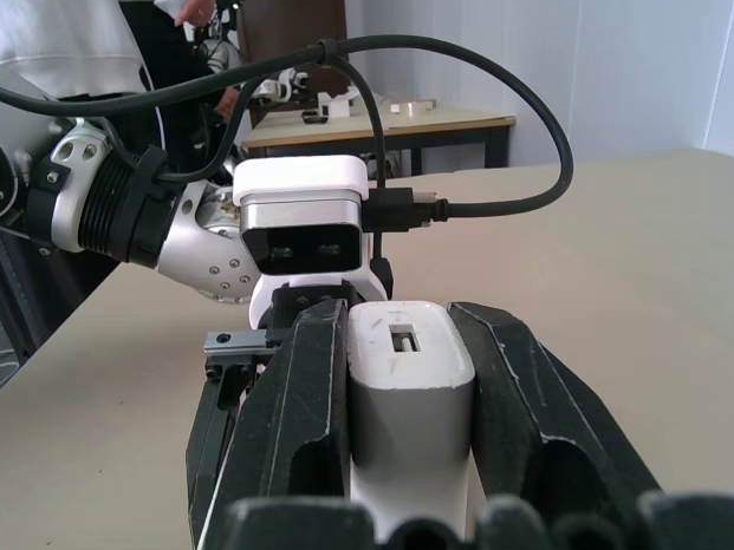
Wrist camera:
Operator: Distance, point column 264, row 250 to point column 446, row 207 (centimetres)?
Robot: 8.3 cm
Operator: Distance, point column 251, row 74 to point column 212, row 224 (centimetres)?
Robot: 10.0 cm
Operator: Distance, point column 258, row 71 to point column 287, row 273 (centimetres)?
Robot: 7.6 cm
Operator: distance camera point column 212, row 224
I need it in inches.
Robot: 9.8 in
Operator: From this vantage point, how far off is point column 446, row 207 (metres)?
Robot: 0.202 m
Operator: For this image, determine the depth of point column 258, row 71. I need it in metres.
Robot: 0.171 m
